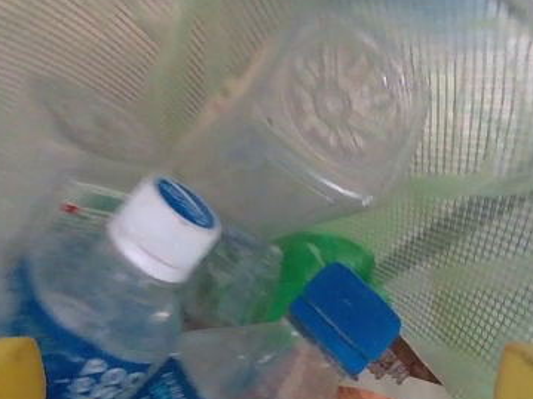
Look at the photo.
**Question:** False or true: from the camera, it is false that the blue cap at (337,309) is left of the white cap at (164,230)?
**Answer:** true

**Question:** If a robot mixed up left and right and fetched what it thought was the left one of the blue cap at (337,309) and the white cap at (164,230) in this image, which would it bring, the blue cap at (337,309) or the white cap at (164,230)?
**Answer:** the blue cap

